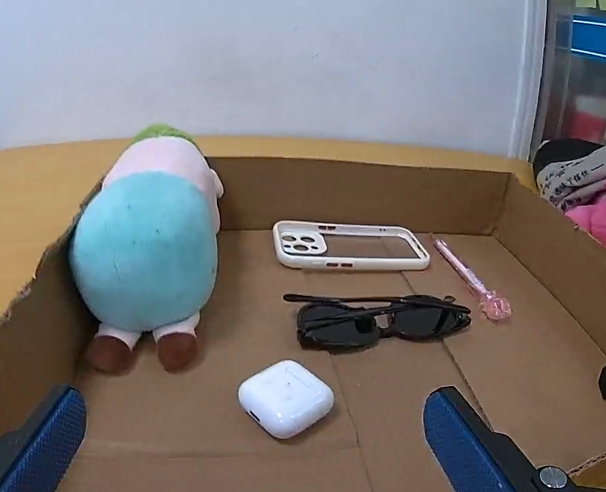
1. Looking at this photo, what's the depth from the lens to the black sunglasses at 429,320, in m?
~0.300 m
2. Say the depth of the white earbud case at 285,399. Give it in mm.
~200 mm
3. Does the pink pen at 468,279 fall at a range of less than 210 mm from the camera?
no
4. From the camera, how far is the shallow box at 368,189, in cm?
~42.1 cm
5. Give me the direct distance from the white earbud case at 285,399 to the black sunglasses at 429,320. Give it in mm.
~147 mm
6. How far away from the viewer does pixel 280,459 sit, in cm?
~19.0 cm
